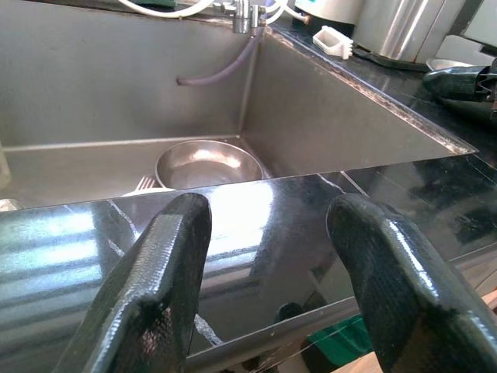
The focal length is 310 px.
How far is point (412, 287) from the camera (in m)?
0.06
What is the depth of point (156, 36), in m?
0.48
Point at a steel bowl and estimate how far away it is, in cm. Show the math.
Pixel: (196, 163)
Endpoints: (155, 168), (253, 157)
Size in pixels = sqrt((253 - 155)^2 + (168 - 157)^2) = 99 px
Physical size ≈ 16.9 cm
Distance from the camera = focal length * physical size / size in pixels = 310 * 16.9 / 99 = 52.9 cm
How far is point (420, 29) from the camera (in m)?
0.44
